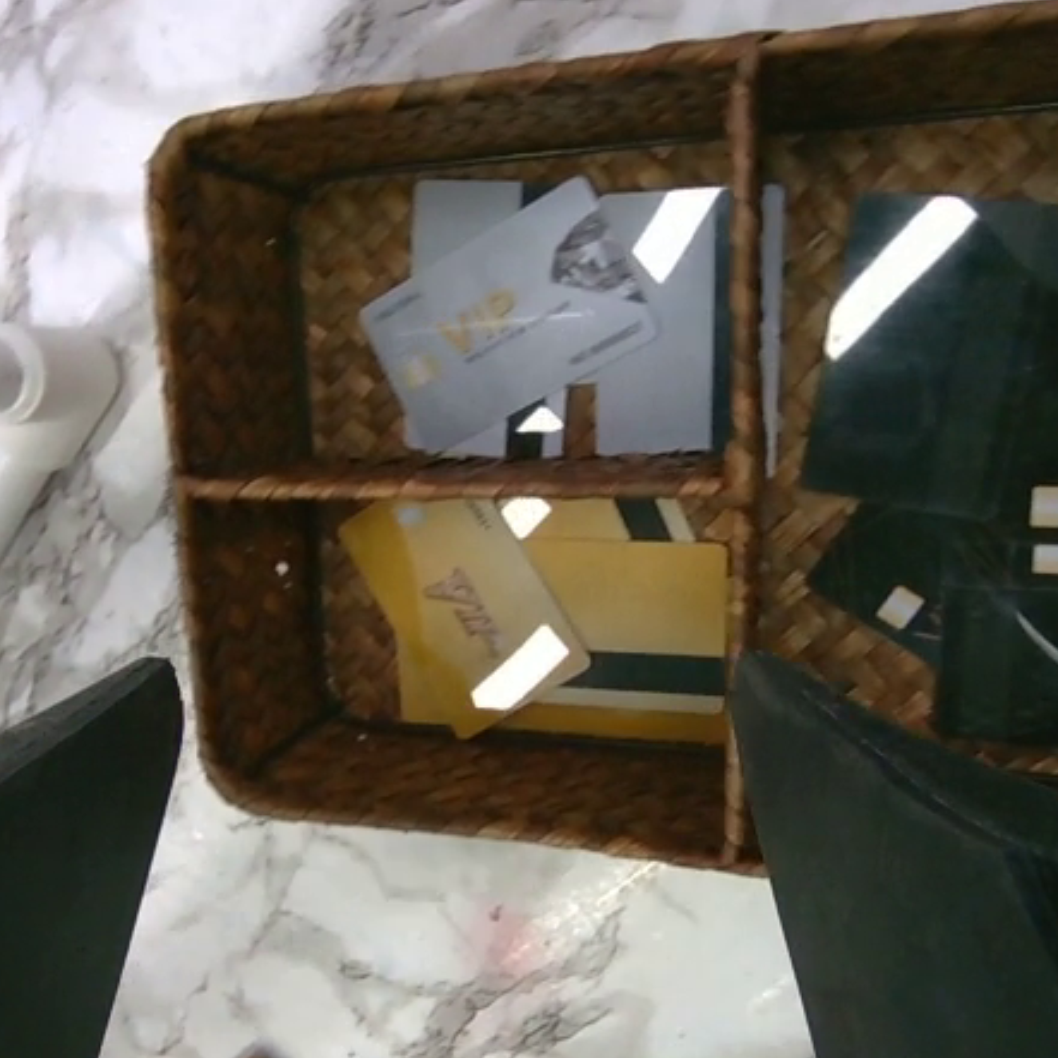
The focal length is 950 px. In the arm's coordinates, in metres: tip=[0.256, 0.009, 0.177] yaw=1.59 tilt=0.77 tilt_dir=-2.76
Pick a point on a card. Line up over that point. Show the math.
Card: at (488, 636)
Where the gripper would land: (638, 537)
Error right in the image: about -0.050 m
Error up in the image: about -0.034 m
Image right, in the arm's axes = (cos(yaw), sin(yaw)) = (cos(1.59), sin(1.59)) = (-0.019, 1.000)
Image up, in the arm's axes = (-sin(yaw), cos(yaw)) = (-1.000, -0.019)
Move = error right * image right + error up * image up = -0.050 * (-0.019, 1.000) + (-0.034) * (-1.000, -0.019) = (0.035, -0.049) m
Target = tip + move = (0.256, 0.009) + (0.035, -0.049) = (0.291, -0.040) m
Length of the move = sqrt(0.035^2 + (-0.049)^2) = 0.060 m
Already lined up (within 0.02 m)? 0.060 >= 0.02, so no
